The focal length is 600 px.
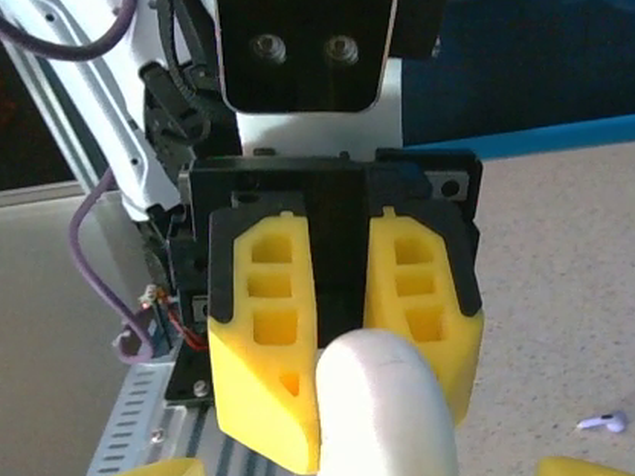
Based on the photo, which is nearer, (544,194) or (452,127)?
(544,194)

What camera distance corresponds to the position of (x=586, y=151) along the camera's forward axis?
2.262 feet

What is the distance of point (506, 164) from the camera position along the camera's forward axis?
70.6cm

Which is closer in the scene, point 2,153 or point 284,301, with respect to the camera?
point 284,301

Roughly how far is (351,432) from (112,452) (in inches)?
17.52

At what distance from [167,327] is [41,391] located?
0.14m

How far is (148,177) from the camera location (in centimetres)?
45.5

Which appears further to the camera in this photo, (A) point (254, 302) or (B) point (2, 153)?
(B) point (2, 153)

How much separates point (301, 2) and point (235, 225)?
0.06 m

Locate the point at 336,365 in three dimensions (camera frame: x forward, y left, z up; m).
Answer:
(0.114, -0.004, -0.025)

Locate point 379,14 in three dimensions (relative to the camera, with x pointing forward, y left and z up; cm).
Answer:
(14.3, -1.5, 5.3)

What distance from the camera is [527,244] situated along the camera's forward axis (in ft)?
1.90

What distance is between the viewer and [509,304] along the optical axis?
0.52 m

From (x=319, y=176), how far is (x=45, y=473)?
43.5 cm

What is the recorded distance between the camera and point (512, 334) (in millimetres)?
492

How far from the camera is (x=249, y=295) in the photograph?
0.489 feet

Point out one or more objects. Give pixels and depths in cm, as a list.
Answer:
- earbud (608,421): 39.5 cm

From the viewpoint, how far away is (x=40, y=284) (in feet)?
2.34
